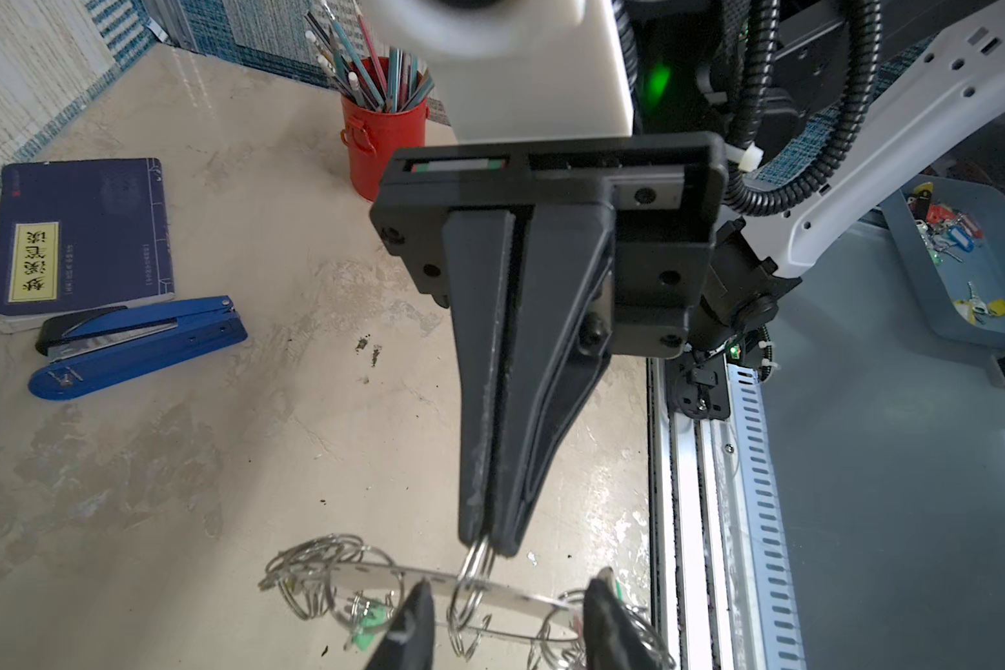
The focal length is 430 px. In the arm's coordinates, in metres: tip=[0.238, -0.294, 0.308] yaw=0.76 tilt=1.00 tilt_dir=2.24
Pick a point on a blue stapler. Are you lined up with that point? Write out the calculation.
Blue stapler: pixel (134, 347)
Spot straight below the gripper: (453, 616)
Error right in the image ~ -0.282 m
Error up in the image ~ 0.187 m
Image right, in the arm's axes = (cos(yaw), sin(yaw)) = (cos(0.76), sin(0.76)) = (0.725, 0.689)
Image up, in the arm's axes = (-sin(yaw), cos(yaw)) = (-0.689, 0.725)
Move = error right * image right + error up * image up = -0.282 * (0.725, 0.689) + 0.187 * (-0.689, 0.725) = (-0.333, -0.059) m
Goal = tip + move = (0.238, -0.294) + (-0.333, -0.059) = (-0.095, -0.353) m
Length of the move = sqrt((-0.333)**2 + (-0.059)**2) = 0.338 m
Lined up (within 0.02 m)? 0.338 >= 0.02, so no
